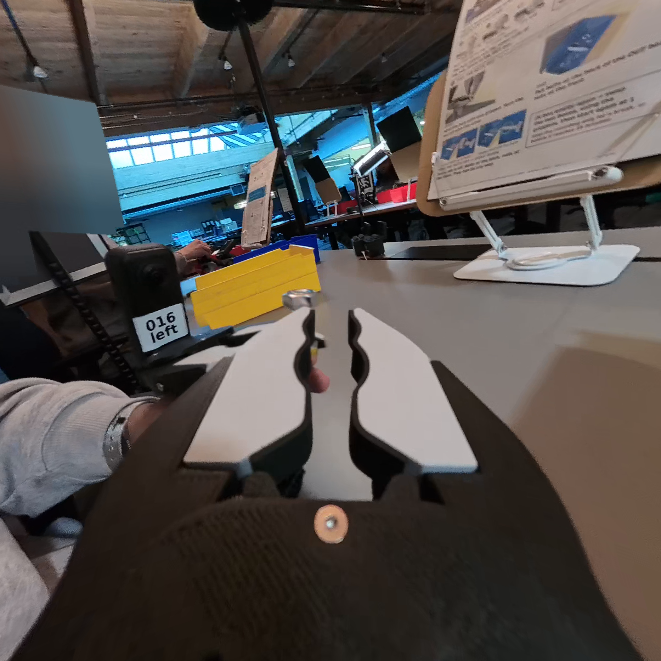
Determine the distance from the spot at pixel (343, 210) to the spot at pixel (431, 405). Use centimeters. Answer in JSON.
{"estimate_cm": 337.1}

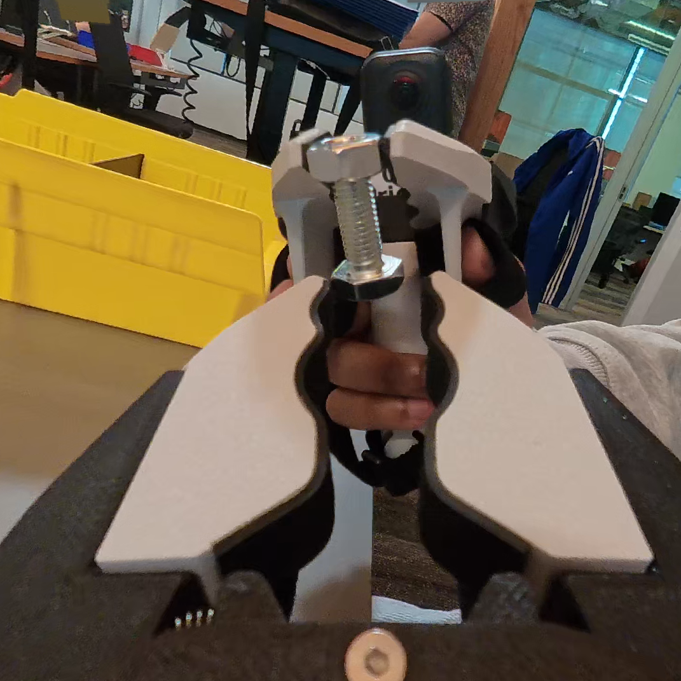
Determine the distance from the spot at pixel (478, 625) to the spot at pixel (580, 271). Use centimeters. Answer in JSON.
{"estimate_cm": 441.3}

